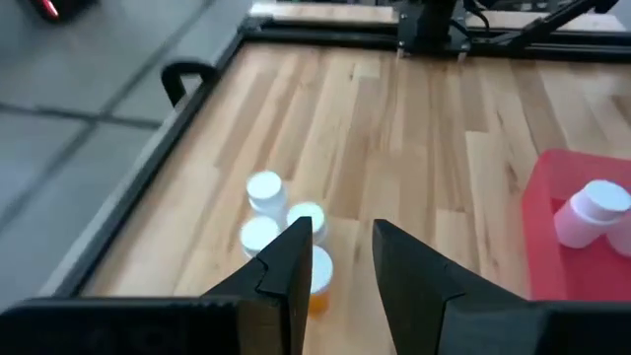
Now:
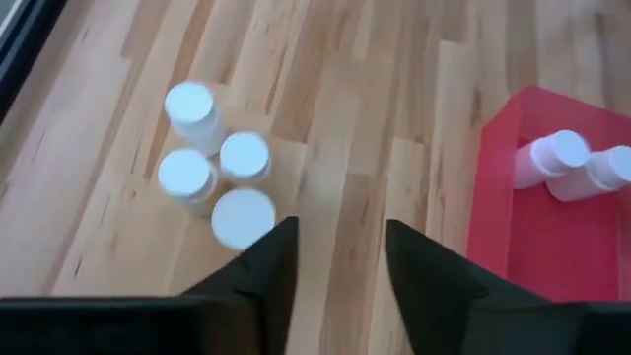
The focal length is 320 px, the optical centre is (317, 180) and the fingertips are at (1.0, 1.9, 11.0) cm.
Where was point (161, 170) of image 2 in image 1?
[242, 233]
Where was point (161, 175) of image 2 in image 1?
[242, 237]
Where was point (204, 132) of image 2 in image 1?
[275, 208]
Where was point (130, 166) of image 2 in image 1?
[215, 246]
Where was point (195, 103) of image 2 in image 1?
[269, 184]
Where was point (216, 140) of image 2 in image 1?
[284, 216]
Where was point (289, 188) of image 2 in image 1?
[345, 255]
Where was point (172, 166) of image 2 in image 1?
[251, 229]
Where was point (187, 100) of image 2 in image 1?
[263, 181]
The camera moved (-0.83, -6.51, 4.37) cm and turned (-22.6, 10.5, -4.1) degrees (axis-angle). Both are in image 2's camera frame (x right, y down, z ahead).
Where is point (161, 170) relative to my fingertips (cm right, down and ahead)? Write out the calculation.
Same point in image 1: (242, 233)
Lens distortion: small
Without the rotation = (242, 233) rotated by (22.6, -10.5, 4.1) degrees = (175, 96)
Parallax in y = 96 - 170 = -74 px
Pixels from centre = 96 - 180 = -84 px
Depth = (focal length × move down - pixels from centre × move ahead) / parallax = (320 × (-6.51) - (-84) × 4.37) / (-74) = (-2083.2 - (-367.08)) / (-74) = -1716.12 / (-74) = 23.2 cm
Right of the camera = (x - centre x) × depth / focal length = (161 - 317) × 23.2 / 320 = -11.3 cm
Down from the camera = (y - centre y) × depth / focal length = (170 - 180) × 23.2 / 320 = -0.7 cm
Offset = (right, down, depth) - fingertips = (-11.3, -0.7, 23.2) - (1.0, 1.9, 11.0) = (-12.3, -2.6, 12.2) cm
Would closing now pinch that exact spot? no
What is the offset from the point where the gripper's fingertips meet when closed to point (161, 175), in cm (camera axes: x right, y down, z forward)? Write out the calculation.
Same point in image 1: (242, 237)
Lens distortion: small
Without the rotation = (242, 237) rotated by (22.6, -10.5, 4.1) degrees = (175, 100)
Parallax in y = 100 - 175 = -75 px
Pixels from centre = 100 - 180 = -80 px
Depth = (focal length × move down - pixels from centre × move ahead) / parallax = (320 × (-6.51) - (-80) × 4.37) / (-75) = (-2083.2 - (-349.6)) / (-75) = -1733.6 / (-75) = 23.1 cm
Right of the camera = (x - centre x) × depth / focal length = (161 - 317) × 23.1 / 320 = -11.3 cm
Down from the camera = (y - centre y) × depth / focal length = (175 - 180) × 23.1 / 320 = -0.4 cm
Offset = (right, down, depth) - fingertips = (-11.3, -0.4, 23.1) - (1.0, 1.9, 11.0) = (-12.3, -2.3, 12.1) cm
Would closing now pinch that exact spot? no
